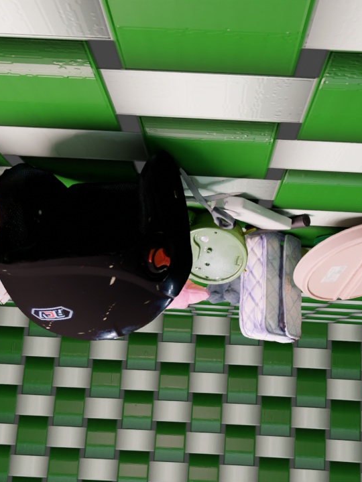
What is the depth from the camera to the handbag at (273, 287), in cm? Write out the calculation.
Edges: (270, 232), (269, 341)
Actual size across the view ≈ 19.6 cm
Size in pixels = √((270 - 269)² + (341 - 232)²) = 109 px
Focal length ≈ 620 px
Depth = focal length · actual size / size in pixels = 620 · 19.6 / 109 = 111.5 cm
